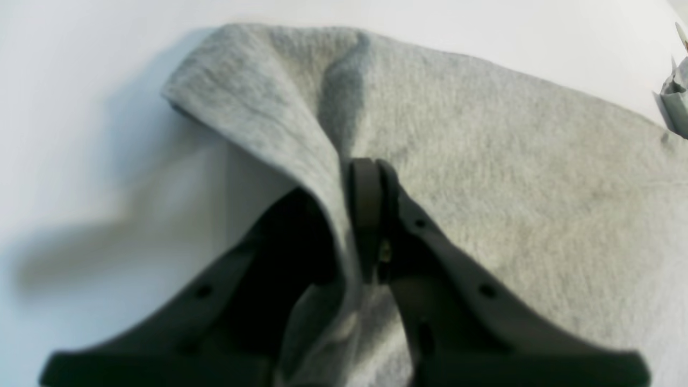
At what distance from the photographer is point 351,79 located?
0.425ft

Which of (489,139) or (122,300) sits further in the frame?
(489,139)

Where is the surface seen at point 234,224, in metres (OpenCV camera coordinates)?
(-0.044, 0.011, 0.112)

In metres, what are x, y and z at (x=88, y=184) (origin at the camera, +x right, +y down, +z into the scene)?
(-0.087, -0.004, 0.096)

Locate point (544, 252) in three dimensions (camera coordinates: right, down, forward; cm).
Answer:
(10.5, 3.0, 15.6)

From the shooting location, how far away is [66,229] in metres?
0.093

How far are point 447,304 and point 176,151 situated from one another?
104 millimetres

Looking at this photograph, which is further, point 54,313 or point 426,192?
point 426,192

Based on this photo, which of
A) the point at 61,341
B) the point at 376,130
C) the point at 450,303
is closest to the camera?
the point at 450,303

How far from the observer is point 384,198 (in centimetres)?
9.7

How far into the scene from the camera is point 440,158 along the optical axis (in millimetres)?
142

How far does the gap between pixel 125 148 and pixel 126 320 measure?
0.191ft

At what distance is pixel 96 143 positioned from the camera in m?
0.099

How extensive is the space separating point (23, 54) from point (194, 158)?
0.065 metres

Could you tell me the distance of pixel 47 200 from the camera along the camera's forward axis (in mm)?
92

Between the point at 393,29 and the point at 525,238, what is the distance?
134mm

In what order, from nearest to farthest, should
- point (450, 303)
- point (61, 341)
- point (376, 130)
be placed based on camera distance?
point (450, 303), point (61, 341), point (376, 130)

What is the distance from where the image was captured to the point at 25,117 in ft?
0.308

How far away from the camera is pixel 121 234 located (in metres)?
0.098

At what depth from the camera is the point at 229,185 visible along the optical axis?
0.371 feet

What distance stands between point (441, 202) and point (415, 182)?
1.6cm

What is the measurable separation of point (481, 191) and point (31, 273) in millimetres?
177
